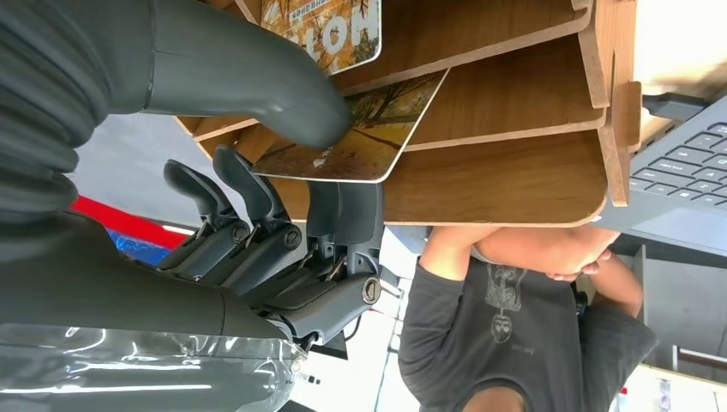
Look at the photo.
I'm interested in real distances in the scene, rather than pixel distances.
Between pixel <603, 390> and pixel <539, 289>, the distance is 21.6 centimetres.
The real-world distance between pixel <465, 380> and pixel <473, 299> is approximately 16.2 centimetres.
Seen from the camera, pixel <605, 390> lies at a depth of 71.0 centimetres.
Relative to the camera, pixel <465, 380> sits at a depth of 70.8 centimetres.
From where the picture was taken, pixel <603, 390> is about 70.9 centimetres away.
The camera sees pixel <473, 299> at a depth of 77.8 centimetres.
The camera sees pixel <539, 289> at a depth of 78.6 centimetres.
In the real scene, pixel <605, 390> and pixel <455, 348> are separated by 29.7 centimetres, point to point.
